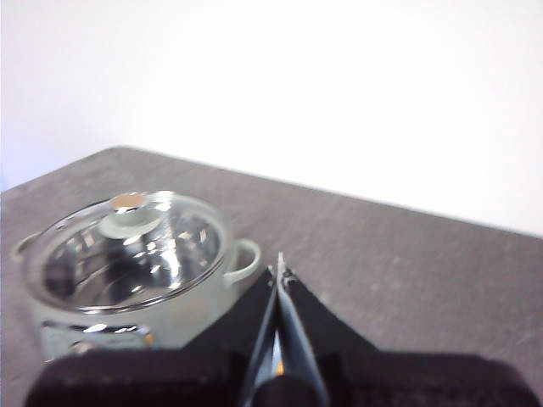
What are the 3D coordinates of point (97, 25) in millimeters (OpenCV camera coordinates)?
(-448, -440, 956)

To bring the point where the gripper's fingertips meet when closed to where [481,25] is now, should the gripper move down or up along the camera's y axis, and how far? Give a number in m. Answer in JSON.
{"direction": "up", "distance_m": 0.310}

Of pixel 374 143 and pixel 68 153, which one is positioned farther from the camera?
pixel 68 153

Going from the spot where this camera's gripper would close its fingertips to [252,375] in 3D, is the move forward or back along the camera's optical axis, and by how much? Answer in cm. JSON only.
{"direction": "back", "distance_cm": 5.2}

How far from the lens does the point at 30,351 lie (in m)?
0.488

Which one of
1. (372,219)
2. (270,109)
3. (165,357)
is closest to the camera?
(165,357)

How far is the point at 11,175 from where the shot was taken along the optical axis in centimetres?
146.7

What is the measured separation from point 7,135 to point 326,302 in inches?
53.35

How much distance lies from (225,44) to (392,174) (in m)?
0.454

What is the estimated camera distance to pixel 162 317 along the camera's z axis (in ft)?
1.291

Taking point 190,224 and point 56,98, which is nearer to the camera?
point 190,224

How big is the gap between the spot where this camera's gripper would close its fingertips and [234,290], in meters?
0.358

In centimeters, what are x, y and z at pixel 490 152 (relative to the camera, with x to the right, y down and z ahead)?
(38.2, -9.0, 69.2)

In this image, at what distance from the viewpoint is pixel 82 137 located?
117.5 centimetres

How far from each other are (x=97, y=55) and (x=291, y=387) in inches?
43.96

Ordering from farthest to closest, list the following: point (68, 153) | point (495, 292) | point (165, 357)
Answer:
point (68, 153) → point (495, 292) → point (165, 357)

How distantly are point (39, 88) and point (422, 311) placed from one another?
121.5 cm

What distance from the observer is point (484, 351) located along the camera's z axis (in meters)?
0.494

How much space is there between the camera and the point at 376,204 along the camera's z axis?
2.706 feet

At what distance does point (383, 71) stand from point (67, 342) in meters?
0.649

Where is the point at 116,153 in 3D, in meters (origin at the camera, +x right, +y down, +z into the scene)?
(-0.451, -0.136, 1.072)

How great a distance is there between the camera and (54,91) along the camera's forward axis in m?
1.132

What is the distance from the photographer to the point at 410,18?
657mm

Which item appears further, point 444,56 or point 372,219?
point 372,219

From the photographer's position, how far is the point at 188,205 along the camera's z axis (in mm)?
545

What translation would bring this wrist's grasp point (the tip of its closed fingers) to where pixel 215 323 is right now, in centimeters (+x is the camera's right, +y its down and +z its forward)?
(-1.5, 0.3, -4.4)

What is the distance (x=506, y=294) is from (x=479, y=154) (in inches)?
10.13
